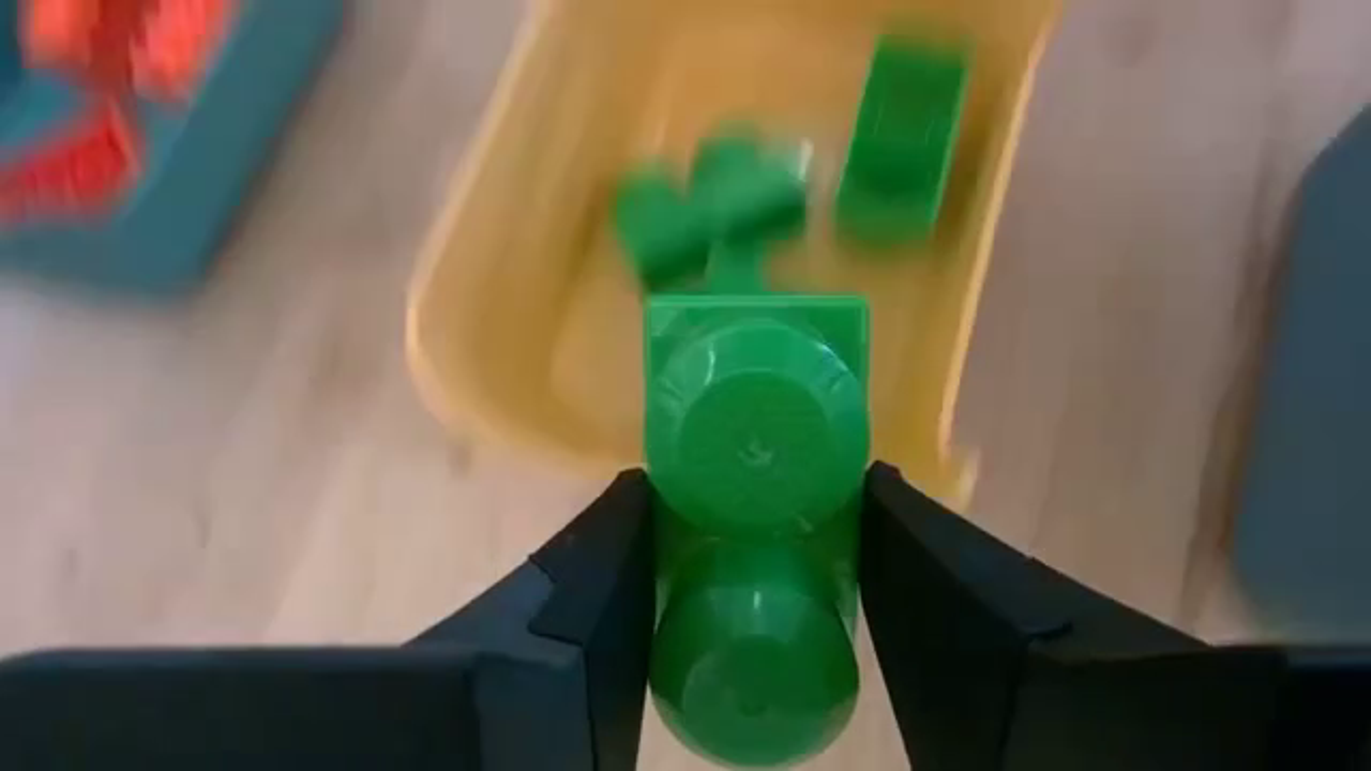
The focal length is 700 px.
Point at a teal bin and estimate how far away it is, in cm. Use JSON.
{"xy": [140, 249], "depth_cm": 23.3}
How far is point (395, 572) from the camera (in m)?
0.236
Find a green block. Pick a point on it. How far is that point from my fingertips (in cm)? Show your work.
Where the fingertips would meet: at (755, 513), depth ≈ 11.0 cm
Green block: at (902, 150), depth ≈ 21.8 cm
Forward = object depth - fingertip depth = 21.8 - 11.0 = 10.8 cm
Right of the fingertips ≈ 5.7 cm
Down from the fingertips ≈ -9.5 cm
Distance = sqrt(forward^2 + right^2 + down^2) = sqrt(10.8^2 + 5.7^2 + (-9.5)^2) = 15.5 cm
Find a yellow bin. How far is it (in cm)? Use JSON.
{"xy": [635, 71], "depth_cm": 25.0}
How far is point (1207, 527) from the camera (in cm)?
21.8
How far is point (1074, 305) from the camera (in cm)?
23.9
